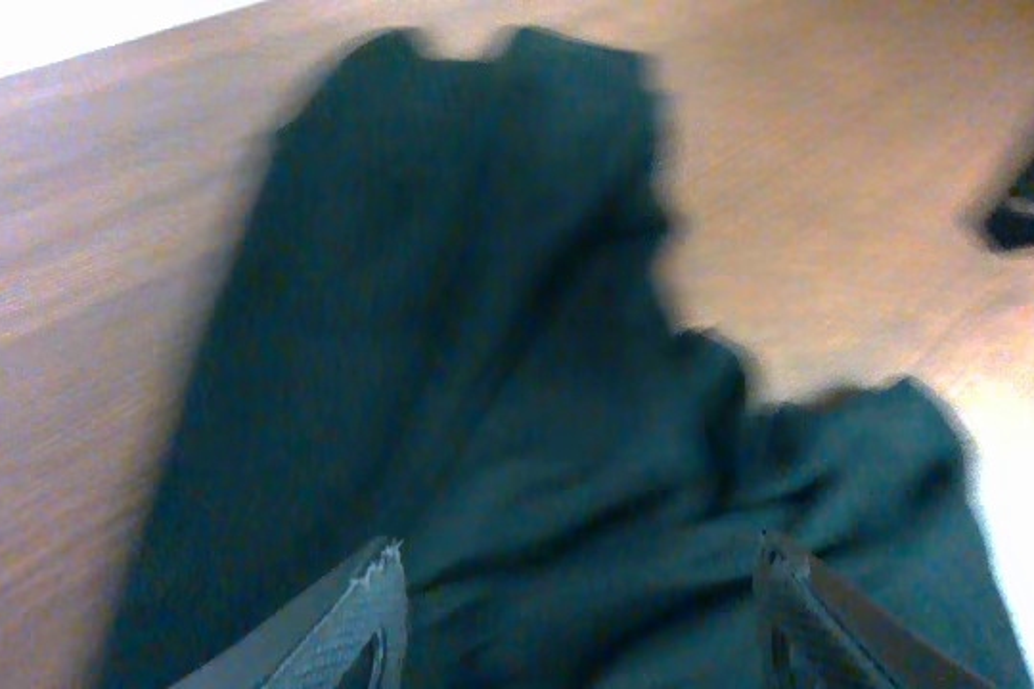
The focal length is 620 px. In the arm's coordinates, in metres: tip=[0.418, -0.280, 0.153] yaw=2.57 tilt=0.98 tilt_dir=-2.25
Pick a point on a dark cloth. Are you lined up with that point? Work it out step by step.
Dark cloth: pixel (456, 393)
Where the gripper would land if it went straight down: (512, 637)
Error right in the image ~ -0.030 m
Error up in the image ~ 0.094 m
Image right, in the arm's axes = (cos(yaw), sin(yaw)) = (cos(2.57), sin(2.57)) = (-0.841, 0.541)
Image up, in the arm's axes = (-sin(yaw), cos(yaw)) = (-0.541, -0.841)
Move = error right * image right + error up * image up = -0.030 * (-0.841, 0.541) + 0.094 * (-0.541, -0.841) = (-0.026, -0.095) m
Goal = tip + move = (0.418, -0.280) + (-0.026, -0.095) = (0.392, -0.375) m
Distance to move = sqrt((-0.026)**2 + (-0.095)**2) = 0.098 m
Lined up (within 0.02 m)? 0.098 >= 0.02, so no
